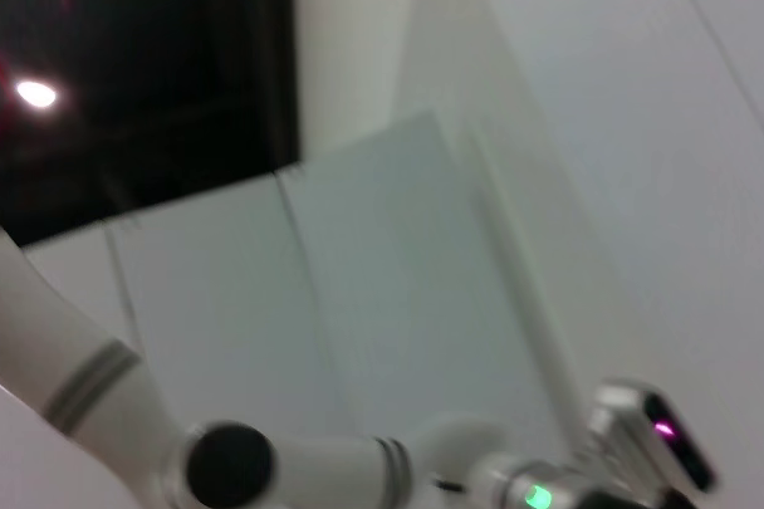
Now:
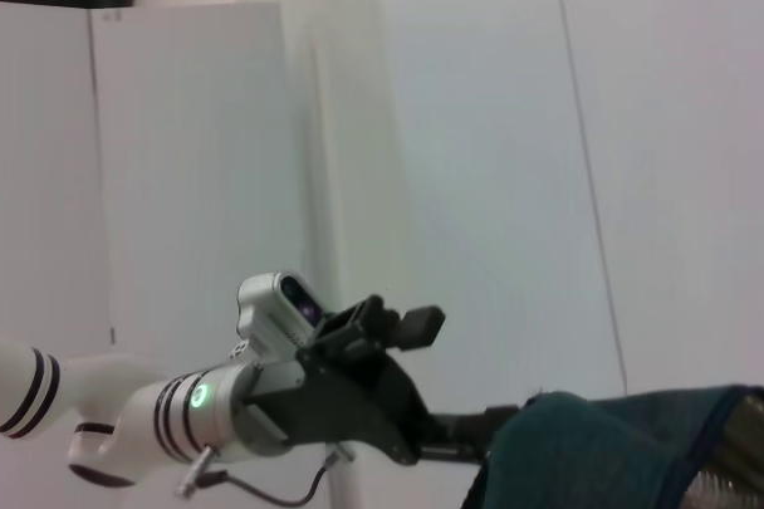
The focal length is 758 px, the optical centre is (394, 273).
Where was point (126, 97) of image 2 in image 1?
[328, 238]
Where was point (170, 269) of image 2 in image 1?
[406, 378]
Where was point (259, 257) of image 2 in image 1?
[481, 344]
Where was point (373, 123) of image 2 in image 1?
[553, 194]
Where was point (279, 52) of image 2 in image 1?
[445, 153]
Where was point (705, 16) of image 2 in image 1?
out of view
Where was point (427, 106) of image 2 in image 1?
[602, 166]
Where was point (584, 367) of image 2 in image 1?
out of view
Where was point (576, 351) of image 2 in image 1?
out of view
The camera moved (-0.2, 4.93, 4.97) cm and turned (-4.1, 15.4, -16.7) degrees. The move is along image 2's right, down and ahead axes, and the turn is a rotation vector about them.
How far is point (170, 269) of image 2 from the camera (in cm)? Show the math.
Match in image 1: (406, 378)
Lens distortion: small
With the camera's turn undone = (406, 378) rotated by (4.1, -15.4, 16.7) degrees = (177, 295)
Parallax in y = 295 - 269 = 26 px
Pixels from centre = 295 - 273 = 22 px
Depth = (focal length * move down - pixels from centre * move ahead) / parallax = (758 * 4.93 - 22 * 4.97) / 26 = (3736.94 - 109.34) / 26 = 3627.6 / 26 = 139.5 cm
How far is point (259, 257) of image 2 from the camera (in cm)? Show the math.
Match in image 1: (481, 344)
Lens distortion: small
With the camera's turn undone = (481, 344) rotated by (4.1, -15.4, 16.7) degrees = (262, 283)
Parallax in y = 283 - 257 = 26 px
Pixels from centre = 283 - 273 = 10 px
Depth = (focal length * move down - pixels from centre * move ahead) / parallax = (758 * 4.93 - 10 * 4.97) / 26 = (3736.94 - 49.7) / 26 = 3687.24 / 26 = 141.8 cm
